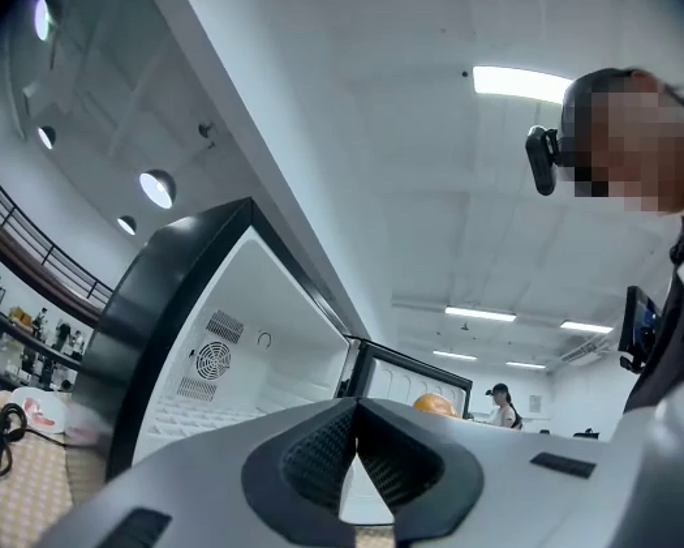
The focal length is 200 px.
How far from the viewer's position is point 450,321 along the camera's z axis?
14.585ft

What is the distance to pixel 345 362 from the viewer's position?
0.452m

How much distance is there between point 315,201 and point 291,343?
4.536 ft

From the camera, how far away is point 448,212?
2.656 metres

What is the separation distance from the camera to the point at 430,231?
9.920ft

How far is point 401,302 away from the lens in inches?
177.61

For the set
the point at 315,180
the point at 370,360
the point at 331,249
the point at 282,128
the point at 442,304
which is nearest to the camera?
the point at 370,360

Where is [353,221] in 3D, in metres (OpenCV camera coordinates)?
(0.139, -0.646, 2.387)

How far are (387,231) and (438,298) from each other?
2074 mm

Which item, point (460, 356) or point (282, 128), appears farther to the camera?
point (460, 356)

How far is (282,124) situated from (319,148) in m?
0.506

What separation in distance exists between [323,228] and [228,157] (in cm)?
188.8

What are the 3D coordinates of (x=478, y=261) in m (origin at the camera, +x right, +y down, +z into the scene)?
(2.409, -0.275, 3.060)

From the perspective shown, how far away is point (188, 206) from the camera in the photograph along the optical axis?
10.349 ft

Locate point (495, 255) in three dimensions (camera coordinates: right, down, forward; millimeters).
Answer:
(2585, -389, 2818)

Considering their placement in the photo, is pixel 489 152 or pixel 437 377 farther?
pixel 489 152

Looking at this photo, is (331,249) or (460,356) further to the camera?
(460,356)

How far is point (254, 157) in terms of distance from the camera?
1.169 meters

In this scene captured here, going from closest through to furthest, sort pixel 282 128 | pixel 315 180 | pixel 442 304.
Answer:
pixel 282 128, pixel 315 180, pixel 442 304

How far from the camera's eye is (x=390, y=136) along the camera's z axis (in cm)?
217.3

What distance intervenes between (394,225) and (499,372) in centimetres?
560.0

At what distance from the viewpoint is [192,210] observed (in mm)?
3254

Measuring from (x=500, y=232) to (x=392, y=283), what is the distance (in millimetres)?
2416
